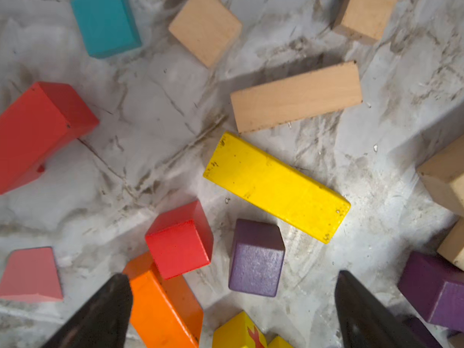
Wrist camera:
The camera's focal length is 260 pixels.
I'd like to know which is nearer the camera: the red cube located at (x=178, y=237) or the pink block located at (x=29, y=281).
red cube
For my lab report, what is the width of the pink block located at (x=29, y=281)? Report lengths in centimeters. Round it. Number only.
4
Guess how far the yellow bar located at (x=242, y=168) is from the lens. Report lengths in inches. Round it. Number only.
6
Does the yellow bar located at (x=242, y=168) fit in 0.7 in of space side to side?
nope
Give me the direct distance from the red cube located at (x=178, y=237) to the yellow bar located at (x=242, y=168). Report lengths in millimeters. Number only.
52
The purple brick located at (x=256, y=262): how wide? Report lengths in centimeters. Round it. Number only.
3
